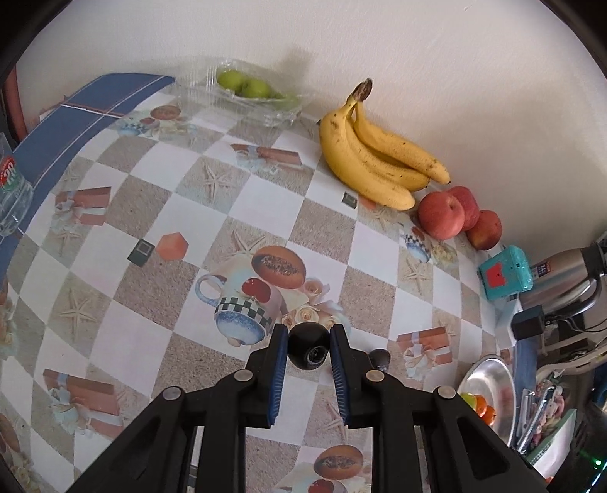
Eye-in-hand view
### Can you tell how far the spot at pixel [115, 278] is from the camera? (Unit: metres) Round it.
0.16 m

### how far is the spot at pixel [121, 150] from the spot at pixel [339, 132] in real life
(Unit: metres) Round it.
0.28 m

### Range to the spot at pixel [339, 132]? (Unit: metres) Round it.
0.28 m

